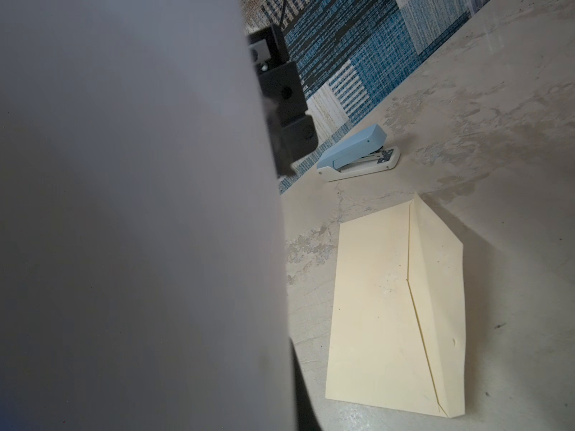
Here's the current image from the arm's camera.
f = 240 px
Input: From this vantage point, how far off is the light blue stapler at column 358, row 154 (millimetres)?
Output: about 419 mm
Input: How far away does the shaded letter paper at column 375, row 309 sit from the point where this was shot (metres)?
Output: about 0.278 m
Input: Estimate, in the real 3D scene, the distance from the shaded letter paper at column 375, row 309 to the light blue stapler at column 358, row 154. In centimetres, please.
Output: about 24.2 cm
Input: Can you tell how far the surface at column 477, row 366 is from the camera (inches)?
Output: about 7.7 in
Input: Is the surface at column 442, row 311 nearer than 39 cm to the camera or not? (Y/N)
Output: Y
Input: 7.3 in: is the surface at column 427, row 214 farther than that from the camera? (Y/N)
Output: Y
